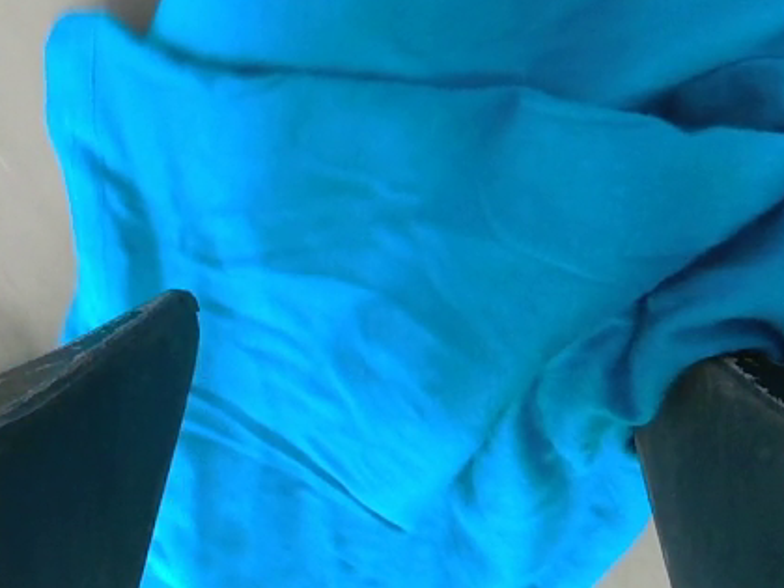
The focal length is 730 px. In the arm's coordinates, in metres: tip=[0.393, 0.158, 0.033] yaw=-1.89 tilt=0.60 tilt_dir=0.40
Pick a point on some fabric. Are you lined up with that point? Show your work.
Fabric: pixel (518, 111)
Going straight down, the gripper lands at: (405, 305)
Gap right in the image: about 0.021 m
Gap up in the image: about 0.044 m
Image right, in the arm's axes = (cos(yaw), sin(yaw)) = (cos(-1.89), sin(-1.89)) = (-0.314, -0.949)
Image up, in the arm's axes = (-sin(yaw), cos(yaw)) = (0.949, -0.314)
Move = gap right * image right + gap up * image up = 0.021 * (-0.314, -0.949) + 0.044 * (0.949, -0.314) = (0.035, -0.034) m
Goal = tip + move = (0.393, 0.158) + (0.035, -0.034) = (0.428, 0.124) m
Distance to move = sqrt(0.035^2 + (-0.034)^2) = 0.049 m
Lined up (within 0.02 m)? 0.049 >= 0.02, so no
